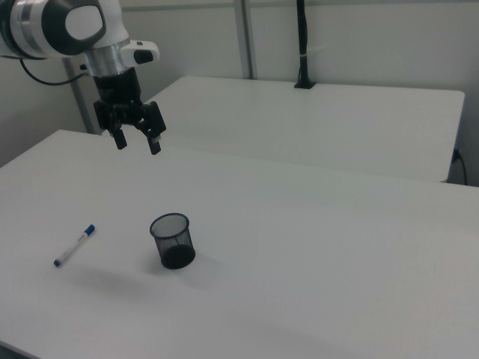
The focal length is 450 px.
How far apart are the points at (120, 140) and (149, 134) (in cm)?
10.2
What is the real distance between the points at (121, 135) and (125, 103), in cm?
10.2
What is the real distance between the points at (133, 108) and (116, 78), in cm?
6.2
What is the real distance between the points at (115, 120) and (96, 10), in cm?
22.3
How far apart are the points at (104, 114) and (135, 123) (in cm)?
9.1
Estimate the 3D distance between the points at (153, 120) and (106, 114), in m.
0.130
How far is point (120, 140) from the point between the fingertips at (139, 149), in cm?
4.7
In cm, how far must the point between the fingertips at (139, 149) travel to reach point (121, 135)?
5.1
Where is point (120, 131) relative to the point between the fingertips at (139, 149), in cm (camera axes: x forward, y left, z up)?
0.9, 4.0, 3.9
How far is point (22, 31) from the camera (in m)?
0.682
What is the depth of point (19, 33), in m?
0.686
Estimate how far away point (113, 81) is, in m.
0.800
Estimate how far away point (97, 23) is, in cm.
71.3
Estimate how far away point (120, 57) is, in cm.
78.3
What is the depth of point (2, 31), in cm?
70.3
